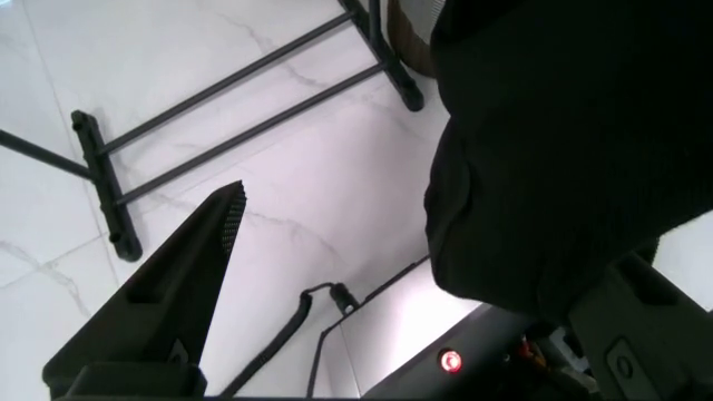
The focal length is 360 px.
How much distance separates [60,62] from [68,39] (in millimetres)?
75

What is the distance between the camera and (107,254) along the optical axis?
783 mm

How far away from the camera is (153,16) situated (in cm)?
97.0

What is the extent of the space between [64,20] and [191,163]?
2.013 ft

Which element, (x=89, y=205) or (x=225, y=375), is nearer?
(x=225, y=375)

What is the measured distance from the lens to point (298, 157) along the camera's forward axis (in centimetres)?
82.0

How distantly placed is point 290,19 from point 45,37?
67.7 cm

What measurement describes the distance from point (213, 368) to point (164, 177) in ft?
1.408

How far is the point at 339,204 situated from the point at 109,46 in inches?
30.20

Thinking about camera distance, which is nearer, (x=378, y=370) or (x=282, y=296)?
(x=378, y=370)

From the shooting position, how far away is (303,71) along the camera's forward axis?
88.4cm

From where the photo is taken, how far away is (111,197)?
0.791 meters

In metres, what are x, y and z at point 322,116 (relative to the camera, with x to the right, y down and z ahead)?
(-0.074, -0.200, 0.846)

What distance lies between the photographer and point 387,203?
77.8cm

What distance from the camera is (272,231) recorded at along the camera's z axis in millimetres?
775

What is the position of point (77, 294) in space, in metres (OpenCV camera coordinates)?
(-0.591, 0.199, 0.761)

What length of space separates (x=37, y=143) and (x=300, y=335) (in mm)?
809

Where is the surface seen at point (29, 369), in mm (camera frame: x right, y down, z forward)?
(-658, 340, 723)

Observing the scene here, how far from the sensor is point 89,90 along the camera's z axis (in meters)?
0.914

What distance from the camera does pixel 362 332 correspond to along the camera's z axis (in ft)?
1.538

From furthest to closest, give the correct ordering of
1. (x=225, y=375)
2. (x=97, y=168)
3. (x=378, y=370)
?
1. (x=97, y=168)
2. (x=225, y=375)
3. (x=378, y=370)

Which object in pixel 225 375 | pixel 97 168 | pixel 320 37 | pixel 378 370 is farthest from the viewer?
pixel 320 37

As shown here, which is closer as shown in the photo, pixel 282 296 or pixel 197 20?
pixel 282 296
